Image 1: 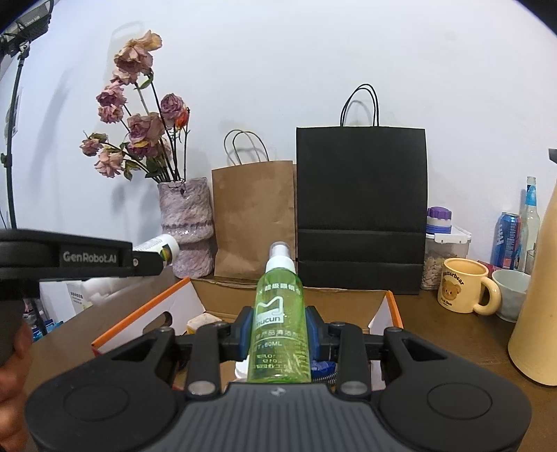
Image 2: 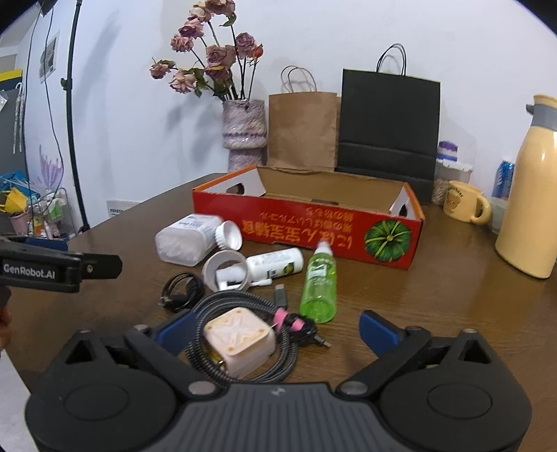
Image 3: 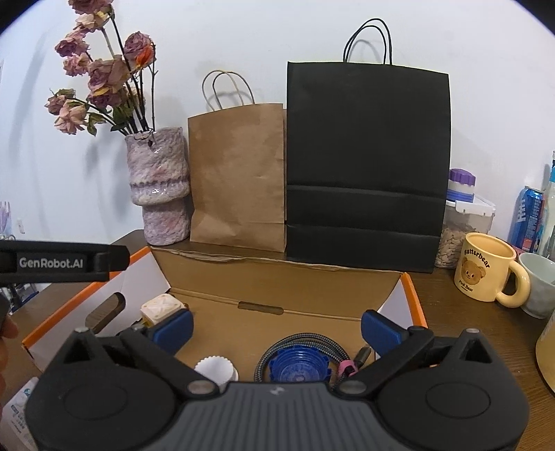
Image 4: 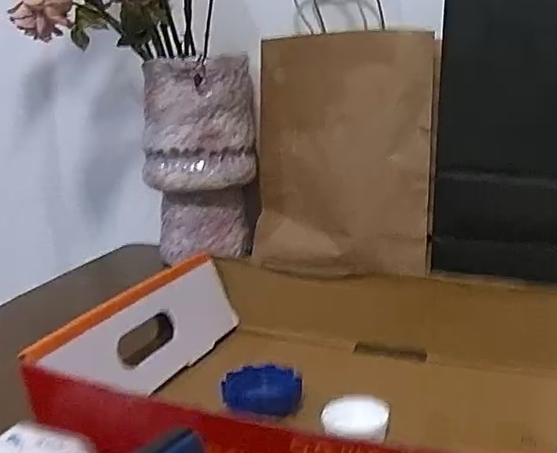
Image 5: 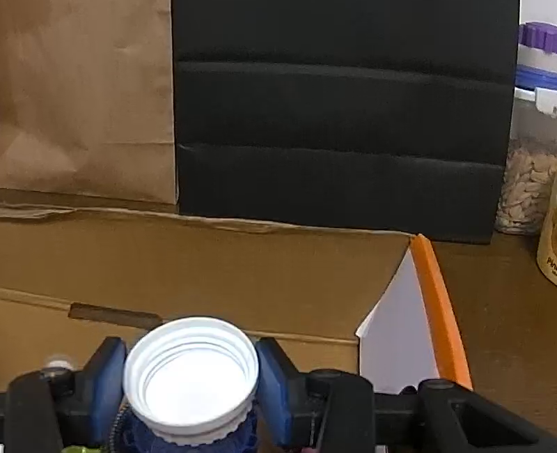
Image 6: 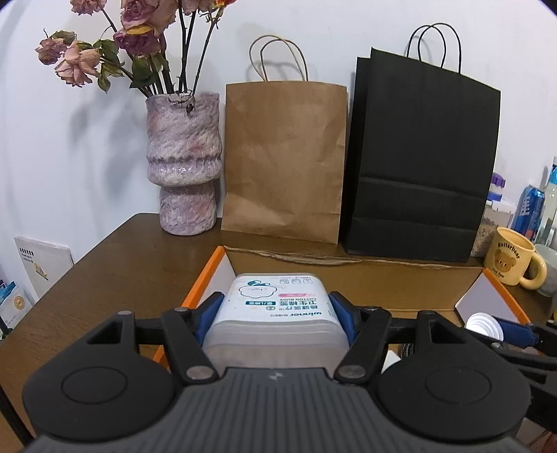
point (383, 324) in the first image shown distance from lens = 12.1 inches
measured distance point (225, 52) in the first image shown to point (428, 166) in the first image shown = 23.3 inches
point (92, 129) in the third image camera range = 14.9 inches
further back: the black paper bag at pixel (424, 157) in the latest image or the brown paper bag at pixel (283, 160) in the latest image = The brown paper bag
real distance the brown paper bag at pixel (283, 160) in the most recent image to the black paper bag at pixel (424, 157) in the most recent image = 8.9 inches
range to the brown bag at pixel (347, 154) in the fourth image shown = 26.3 inches
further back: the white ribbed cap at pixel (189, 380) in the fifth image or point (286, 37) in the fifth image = Point (286, 37) in the fifth image
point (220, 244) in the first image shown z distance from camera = 24.8 inches
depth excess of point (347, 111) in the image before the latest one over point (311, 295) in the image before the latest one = 3.8 inches
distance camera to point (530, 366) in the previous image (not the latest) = 10.5 inches
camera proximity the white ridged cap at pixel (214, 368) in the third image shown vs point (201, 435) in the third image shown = Point (201, 435) in the third image shown
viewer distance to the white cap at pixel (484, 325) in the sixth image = 6.0 inches
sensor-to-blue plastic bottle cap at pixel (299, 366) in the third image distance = 8.3 inches
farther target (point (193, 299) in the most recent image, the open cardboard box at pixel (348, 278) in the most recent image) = The open cardboard box at pixel (348, 278) in the most recent image
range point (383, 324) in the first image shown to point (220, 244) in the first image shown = 17.4 inches
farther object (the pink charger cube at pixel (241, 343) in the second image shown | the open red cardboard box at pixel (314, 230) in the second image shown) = The open red cardboard box
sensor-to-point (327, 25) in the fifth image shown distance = 13.5 inches
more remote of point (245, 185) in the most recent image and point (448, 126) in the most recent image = Point (245, 185) in the most recent image
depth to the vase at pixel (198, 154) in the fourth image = 27.1 inches
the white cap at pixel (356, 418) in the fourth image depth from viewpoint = 14.6 inches
